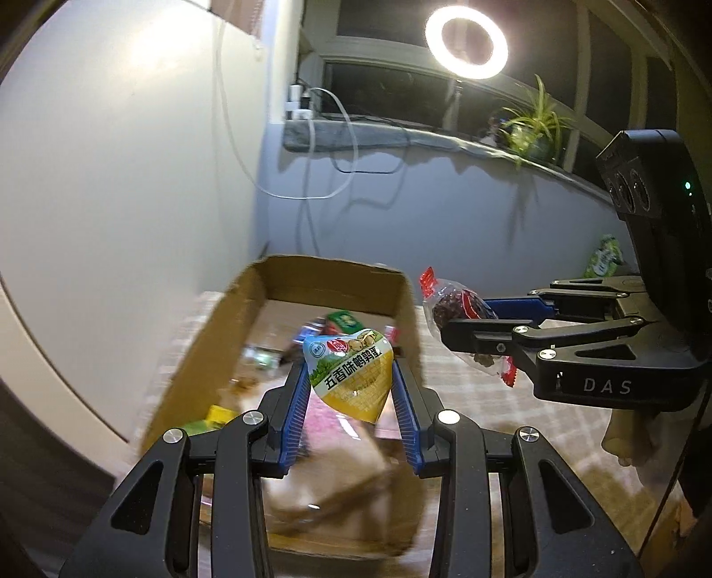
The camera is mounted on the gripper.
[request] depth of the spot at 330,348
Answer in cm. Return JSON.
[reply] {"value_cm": 11.2}
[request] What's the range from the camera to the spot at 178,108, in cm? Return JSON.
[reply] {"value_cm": 20.9}
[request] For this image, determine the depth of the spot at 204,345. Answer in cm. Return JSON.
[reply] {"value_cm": 19.6}
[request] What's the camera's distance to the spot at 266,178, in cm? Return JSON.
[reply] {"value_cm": 61.8}
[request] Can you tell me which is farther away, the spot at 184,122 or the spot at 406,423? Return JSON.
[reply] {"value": "spot at 184,122"}
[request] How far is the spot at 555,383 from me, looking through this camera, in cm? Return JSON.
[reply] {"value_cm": 7.4}
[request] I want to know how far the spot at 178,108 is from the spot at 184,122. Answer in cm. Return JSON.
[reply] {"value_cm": 2.2}
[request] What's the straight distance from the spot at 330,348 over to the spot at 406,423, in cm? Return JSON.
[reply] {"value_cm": 4.4}
